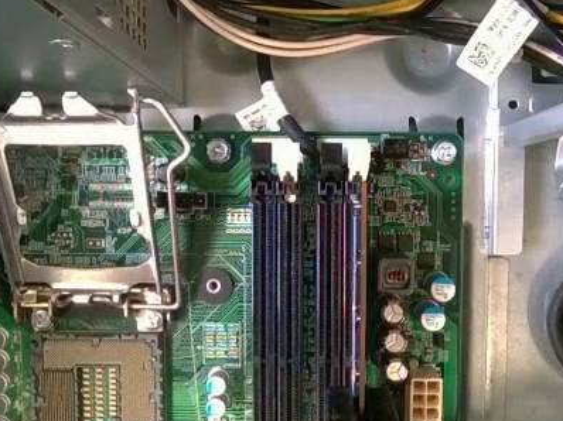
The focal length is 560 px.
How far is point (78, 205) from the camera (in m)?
0.18
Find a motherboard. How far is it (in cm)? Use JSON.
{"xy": [207, 297], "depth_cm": 18.1}
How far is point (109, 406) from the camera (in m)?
0.18
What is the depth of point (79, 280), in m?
0.17
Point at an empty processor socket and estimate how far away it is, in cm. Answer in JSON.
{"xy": [94, 394], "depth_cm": 18.2}
